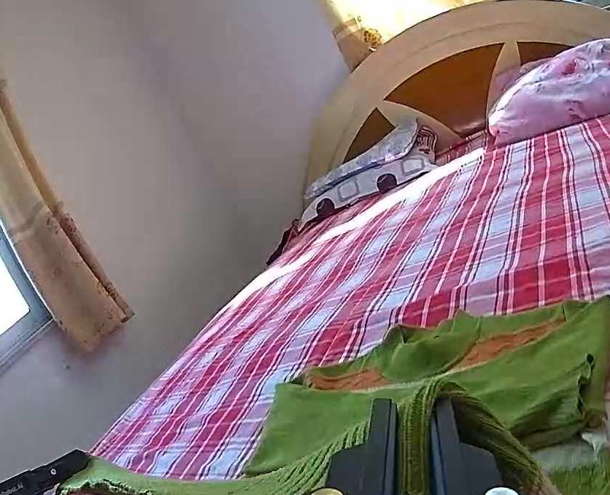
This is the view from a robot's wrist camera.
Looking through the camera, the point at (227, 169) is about 98.4 inches away.
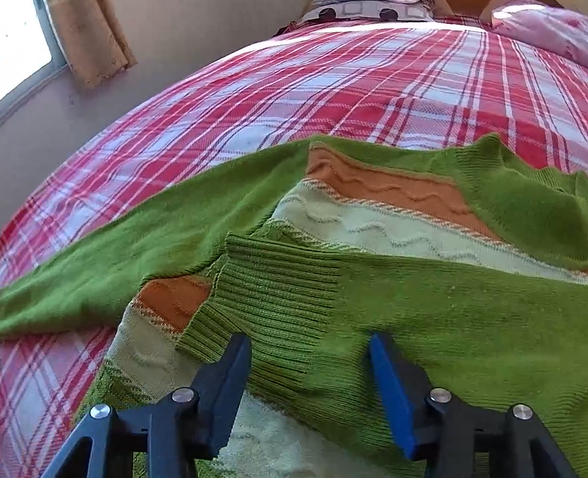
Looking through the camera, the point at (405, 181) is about 7.2 inches away.
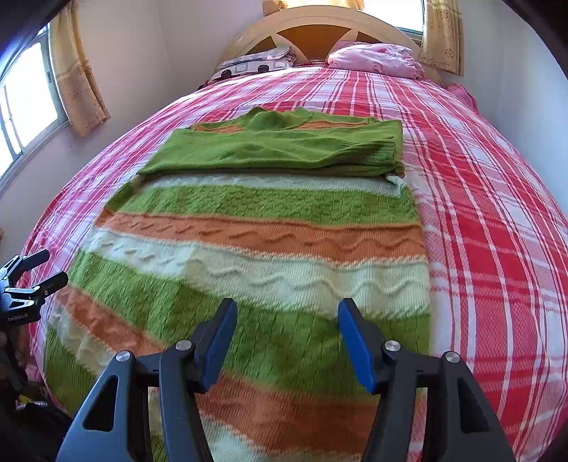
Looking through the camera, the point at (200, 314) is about 5.0 inches away.
